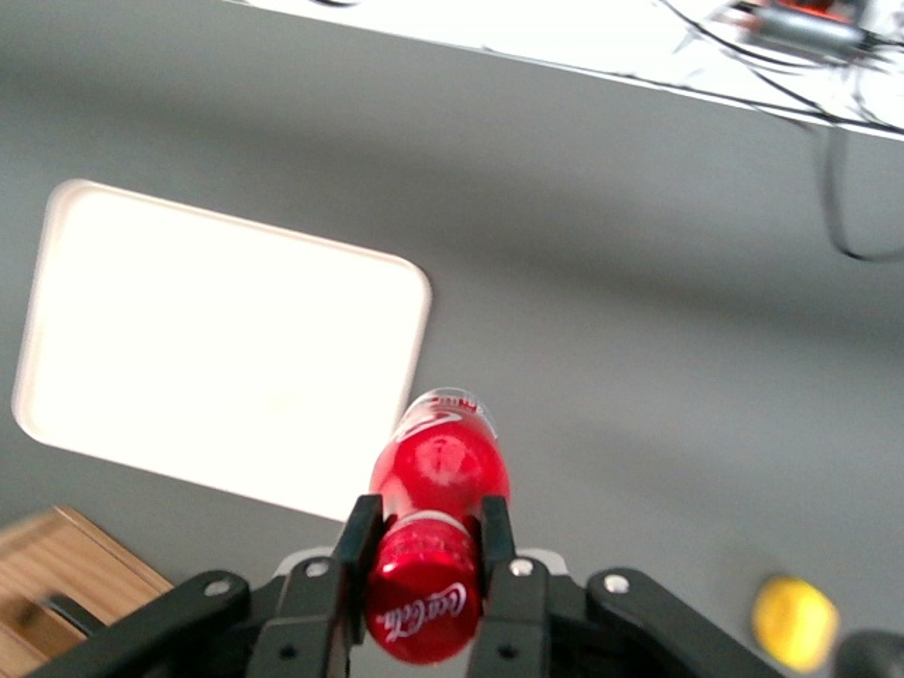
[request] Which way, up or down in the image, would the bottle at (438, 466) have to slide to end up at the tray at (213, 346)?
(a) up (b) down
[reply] a
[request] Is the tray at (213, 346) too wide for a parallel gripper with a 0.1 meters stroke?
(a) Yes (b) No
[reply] a
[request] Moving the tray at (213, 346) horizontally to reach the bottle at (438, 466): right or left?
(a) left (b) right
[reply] b
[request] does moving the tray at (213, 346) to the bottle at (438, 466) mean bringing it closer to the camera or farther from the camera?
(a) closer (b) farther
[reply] a
